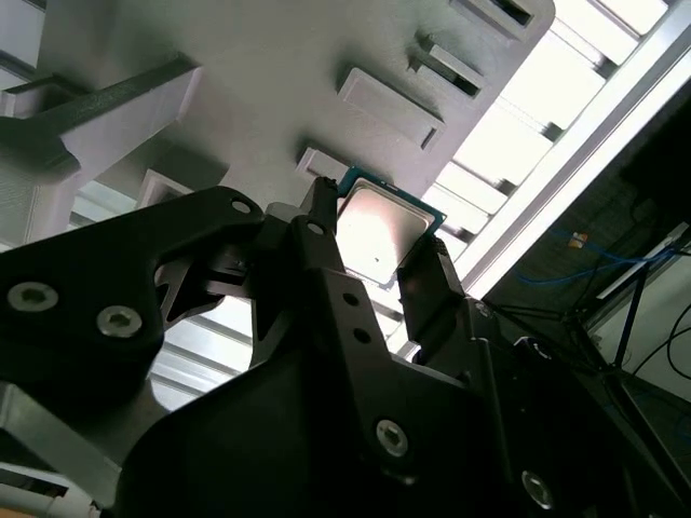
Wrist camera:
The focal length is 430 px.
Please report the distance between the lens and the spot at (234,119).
It's 9.3 in away.

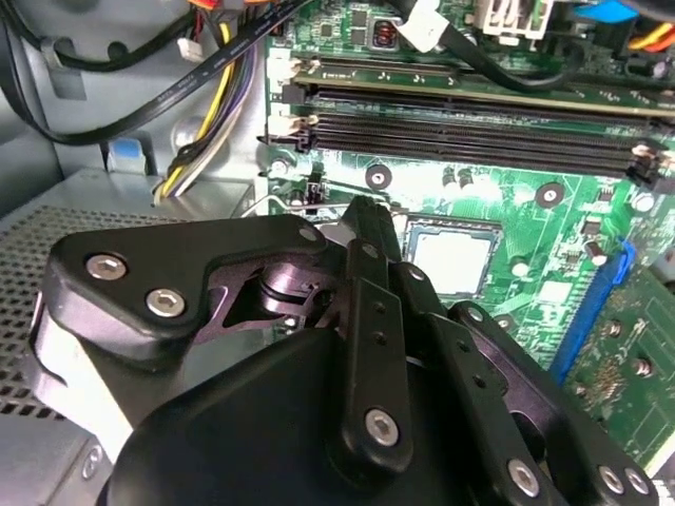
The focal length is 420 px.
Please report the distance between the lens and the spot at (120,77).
It's 7.2 in away.

